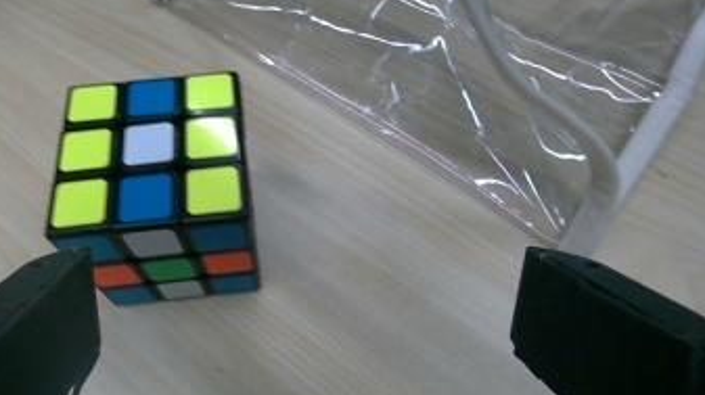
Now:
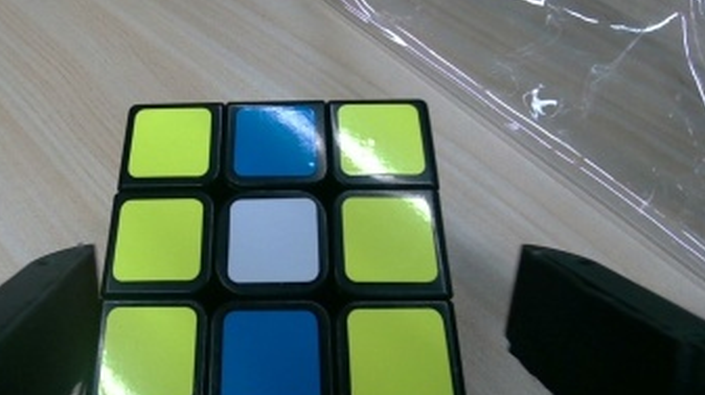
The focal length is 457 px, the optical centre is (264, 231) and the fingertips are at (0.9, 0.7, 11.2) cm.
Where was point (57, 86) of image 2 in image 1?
[23, 107]
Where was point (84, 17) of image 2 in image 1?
[42, 60]
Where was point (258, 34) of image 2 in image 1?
[169, 64]
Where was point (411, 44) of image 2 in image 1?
[277, 64]
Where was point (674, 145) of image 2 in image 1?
[454, 115]
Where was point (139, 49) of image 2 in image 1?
[83, 79]
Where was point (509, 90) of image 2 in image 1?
[351, 91]
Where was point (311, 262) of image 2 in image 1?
[168, 152]
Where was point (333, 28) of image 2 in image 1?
[222, 56]
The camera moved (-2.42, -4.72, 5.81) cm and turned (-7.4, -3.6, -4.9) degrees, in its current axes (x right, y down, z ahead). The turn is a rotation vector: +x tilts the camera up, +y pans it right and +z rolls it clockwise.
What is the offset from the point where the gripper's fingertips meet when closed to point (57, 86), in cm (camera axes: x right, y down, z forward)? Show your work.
Match in image 1: (23, 107)
Lens distortion: small
With the camera's turn undone = (23, 107) rotated by (7.4, 3.6, 4.9) degrees = (62, 26)
Parallax in y = 26 - 86 = -60 px
Pixels from centre = 26 - 231 = -205 px
Depth = (focal length × move down - pixels from centre × move ahead) / parallax = (457 × (-4.72) - (-205) × 5.81) / (-60) = (-2157.04 - (-1191.05)) / (-60) = -965.99 / (-60) = 16.1 cm
Right of the camera = (x - centre x) × depth / focal length = (57 - 264) × 16.1 / 457 = -7.3 cm
Down from the camera = (y - centre y) × depth / focal length = (86 - 231) × 16.1 / 457 = -5.1 cm
From the fingertips = (right, down, depth) - fingertips = (-7.3, -5.1, 16.1) - (0.9, 0.7, 11.2) = (-8.2, -5.8, 4.9) cm
Between the fingers? no
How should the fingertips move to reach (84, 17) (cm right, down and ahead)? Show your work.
Match in image 1: (42, 60)
Lens distortion: small
With the camera's turn undone = (42, 60) rotated by (7.4, 3.6, 4.9) degrees = (82, -23)
Parallax in y = -23 - 17 = -40 px
Pixels from centre = -23 - 231 = -254 px
Depth = (focal length × move down - pixels from centre × move ahead) / parallax = (457 × (-4.72) - (-254) × 5.81) / (-40) = (-2157.04 - (-1475.74)) / (-40) = -681.3 / (-40) = 17.0 cm
Right of the camera = (x - centre x) × depth / focal length = (84 - 264) × 17.0 / 457 = -6.7 cm
Down from the camera = (y - centre y) × depth / focal length = (17 - 231) × 17.0 / 457 = -8.0 cm
From the fingertips = (right, down, depth) - fingertips = (-6.7, -8.0, 17.0) - (0.9, 0.7, 11.2) = (-7.6, -8.7, 5.8) cm
Between the fingers? no
